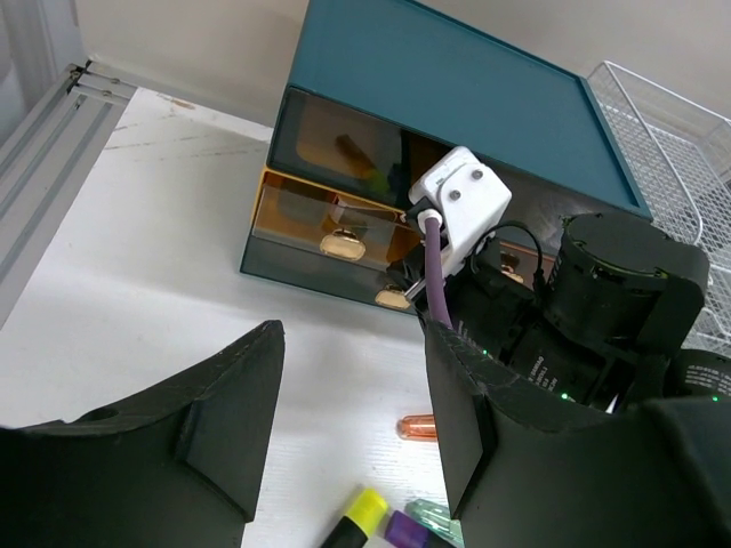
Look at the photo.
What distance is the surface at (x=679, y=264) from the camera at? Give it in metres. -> roughly 0.221m
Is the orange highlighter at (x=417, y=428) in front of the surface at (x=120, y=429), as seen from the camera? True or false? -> false
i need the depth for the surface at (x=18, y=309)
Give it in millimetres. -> roughly 376mm
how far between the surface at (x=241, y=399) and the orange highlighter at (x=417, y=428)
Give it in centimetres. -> roughly 36.5cm
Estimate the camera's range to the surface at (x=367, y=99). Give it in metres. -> roughly 0.324m
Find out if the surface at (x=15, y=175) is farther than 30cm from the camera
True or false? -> true
